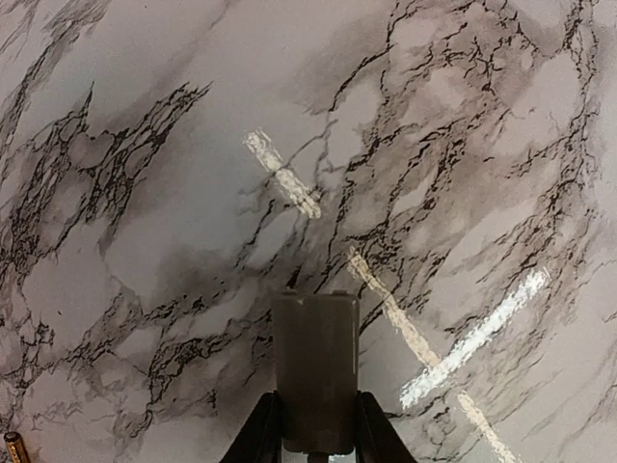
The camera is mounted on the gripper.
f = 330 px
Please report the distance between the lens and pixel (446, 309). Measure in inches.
4.1 inches.
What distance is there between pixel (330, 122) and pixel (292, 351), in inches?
2.9 inches.
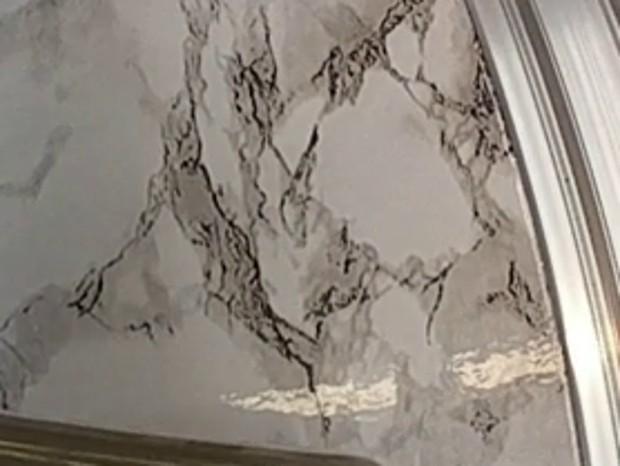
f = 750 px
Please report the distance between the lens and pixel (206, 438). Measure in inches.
7.9 inches.
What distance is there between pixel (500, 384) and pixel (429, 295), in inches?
1.2 inches.
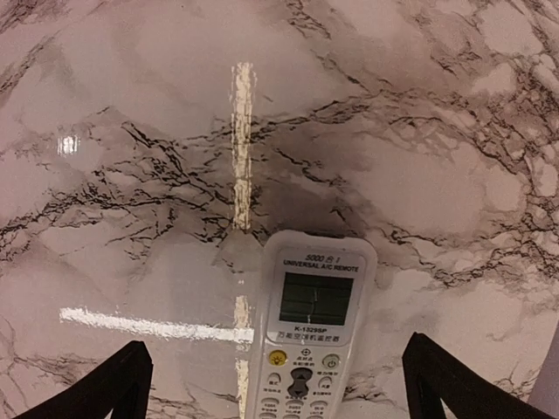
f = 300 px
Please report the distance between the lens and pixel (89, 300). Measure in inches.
5.9 inches.
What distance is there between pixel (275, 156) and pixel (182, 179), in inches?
1.8 inches.
